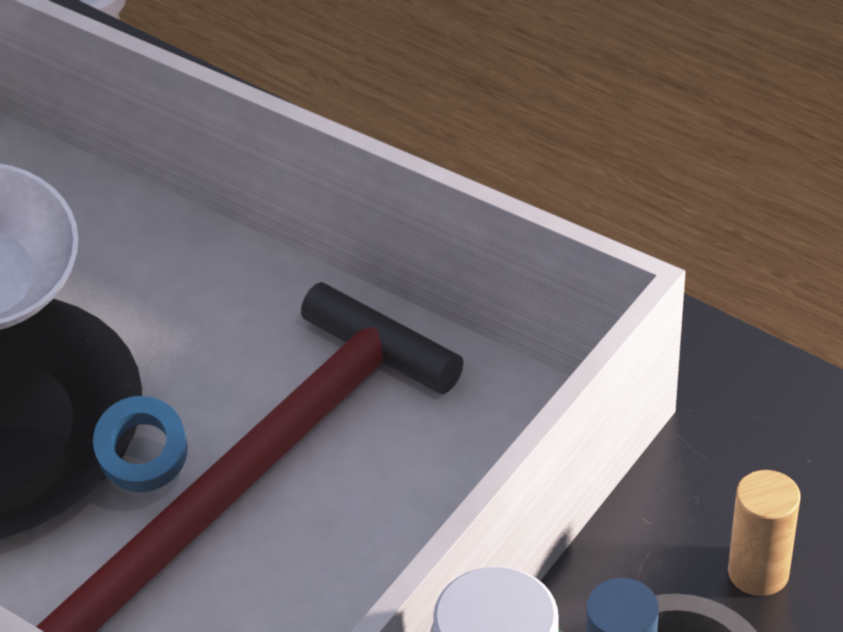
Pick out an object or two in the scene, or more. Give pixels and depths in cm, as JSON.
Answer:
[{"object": "hammer", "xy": [260, 448], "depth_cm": 118.2}]

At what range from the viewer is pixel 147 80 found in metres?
1.315

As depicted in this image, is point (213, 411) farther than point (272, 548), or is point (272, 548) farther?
point (213, 411)

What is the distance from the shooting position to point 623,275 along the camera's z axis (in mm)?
1154

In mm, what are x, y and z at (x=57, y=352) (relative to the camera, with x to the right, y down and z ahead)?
(-230, 23, 1265)

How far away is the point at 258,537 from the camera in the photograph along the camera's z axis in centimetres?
116.5

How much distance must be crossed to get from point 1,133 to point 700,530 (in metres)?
0.595

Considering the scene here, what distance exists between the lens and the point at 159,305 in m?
1.303

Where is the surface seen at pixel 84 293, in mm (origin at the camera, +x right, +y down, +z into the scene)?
(-221, -15, 1315)

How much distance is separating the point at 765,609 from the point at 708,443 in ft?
0.409

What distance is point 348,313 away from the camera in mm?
1255

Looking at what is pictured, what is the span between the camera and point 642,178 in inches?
108.65

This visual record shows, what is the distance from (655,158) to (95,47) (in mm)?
1558

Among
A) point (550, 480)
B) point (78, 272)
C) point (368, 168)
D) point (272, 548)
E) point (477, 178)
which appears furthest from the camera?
point (477, 178)

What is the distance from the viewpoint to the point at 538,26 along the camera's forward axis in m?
3.010

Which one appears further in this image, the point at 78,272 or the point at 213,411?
the point at 78,272

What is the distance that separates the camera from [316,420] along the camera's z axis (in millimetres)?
1209

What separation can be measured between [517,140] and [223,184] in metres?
1.521
